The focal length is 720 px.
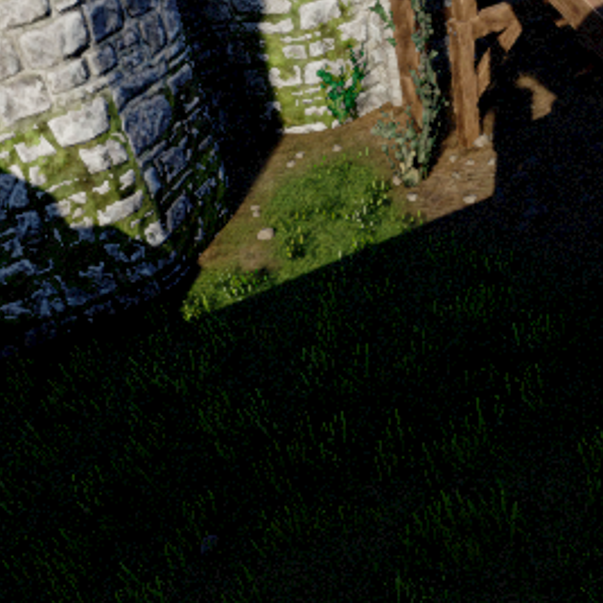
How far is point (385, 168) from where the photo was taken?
15.1m

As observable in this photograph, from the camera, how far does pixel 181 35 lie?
12832mm

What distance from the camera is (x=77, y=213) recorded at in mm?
11661

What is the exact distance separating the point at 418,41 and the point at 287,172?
4260 millimetres

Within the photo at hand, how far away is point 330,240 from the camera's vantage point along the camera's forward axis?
524 inches

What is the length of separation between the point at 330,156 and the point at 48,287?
7.01 m

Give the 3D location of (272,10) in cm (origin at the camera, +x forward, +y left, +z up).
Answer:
(1584, 66, 645)

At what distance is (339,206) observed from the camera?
14.2 metres

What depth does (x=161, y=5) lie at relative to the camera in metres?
12.1

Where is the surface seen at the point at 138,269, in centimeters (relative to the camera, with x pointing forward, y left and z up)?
(1259, 285, 58)

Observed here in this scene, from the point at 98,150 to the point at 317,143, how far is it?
6.71 meters

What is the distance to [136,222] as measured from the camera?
12.2 metres

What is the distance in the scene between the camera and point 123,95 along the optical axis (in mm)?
11401

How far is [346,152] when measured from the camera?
52.8ft

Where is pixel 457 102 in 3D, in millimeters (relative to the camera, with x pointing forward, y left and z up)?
(14569, -3131, 4035)

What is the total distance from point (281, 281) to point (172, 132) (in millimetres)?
3265
